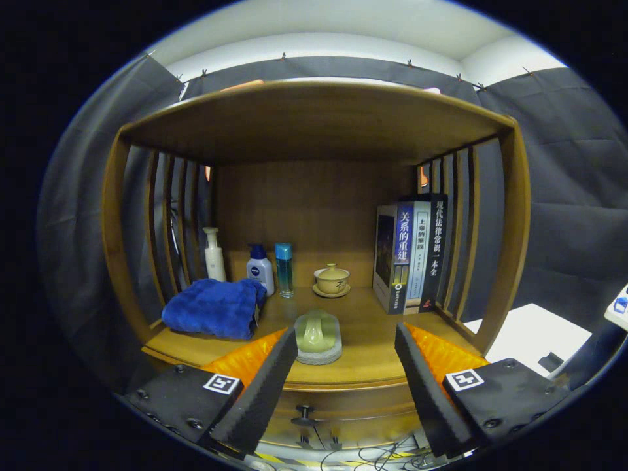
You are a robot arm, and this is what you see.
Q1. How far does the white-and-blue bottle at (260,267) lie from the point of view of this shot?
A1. 0.445 metres

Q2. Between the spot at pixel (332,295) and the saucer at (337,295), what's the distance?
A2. 0.010 metres

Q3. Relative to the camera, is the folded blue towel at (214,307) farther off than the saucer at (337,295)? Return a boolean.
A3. false

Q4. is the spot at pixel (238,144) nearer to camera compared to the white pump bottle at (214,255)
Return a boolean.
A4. true

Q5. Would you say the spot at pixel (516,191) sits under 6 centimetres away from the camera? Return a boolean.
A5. false

